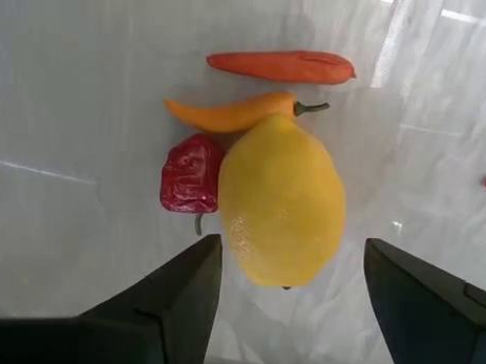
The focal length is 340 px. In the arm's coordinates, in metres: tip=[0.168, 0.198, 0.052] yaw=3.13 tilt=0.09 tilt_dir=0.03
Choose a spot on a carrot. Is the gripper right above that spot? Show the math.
Carrot: at (279, 65)
Going straight down, the gripper lands at: (296, 247)
Gap right in the picture ~ -0.009 m
Gap up in the picture ~ 0.055 m
Picture right, in the arm's axes = (cos(yaw), sin(yaw)) = (cos(3.13), sin(3.13)) = (-1.000, 0.012)
Picture up, in the arm's axes = (-sin(yaw), cos(yaw)) = (-0.012, -1.000)
Move = gap right * picture right + gap up * picture up = -0.009 * (-1.000, 0.012) + 0.055 * (-0.012, -1.000) = (0.008, -0.055) m
New position = tip + move = (0.168, 0.198) + (0.008, -0.055) = (0.176, 0.143) m
Length of the move = sqrt(0.008**2 + (-0.055)**2) = 0.056 m
Lined up (within 0.02 m)? 0.056 >= 0.02, so no
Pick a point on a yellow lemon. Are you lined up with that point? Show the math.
Yellow lemon: at (281, 205)
Going straight down, the gripper lands at: (296, 247)
Gap right in the picture ~ -0.005 m
Gap up in the picture ~ 0.014 m
Picture right, in the arm's axes = (cos(yaw), sin(yaw)) = (cos(3.13), sin(3.13)) = (-1.000, 0.012)
Picture up, in the arm's axes = (-sin(yaw), cos(yaw)) = (-0.012, -1.000)
Move = gap right * picture right + gap up * picture up = -0.005 * (-1.000, 0.012) + 0.014 * (-0.012, -1.000) = (0.005, -0.014) m
New position = tip + move = (0.168, 0.198) + (0.005, -0.014) = (0.173, 0.184) m
Length of the move = sqrt(0.005**2 + (-0.014)**2) = 0.015 m
Lined up (within 0.02 m)? 0.015 < 0.02, so yes
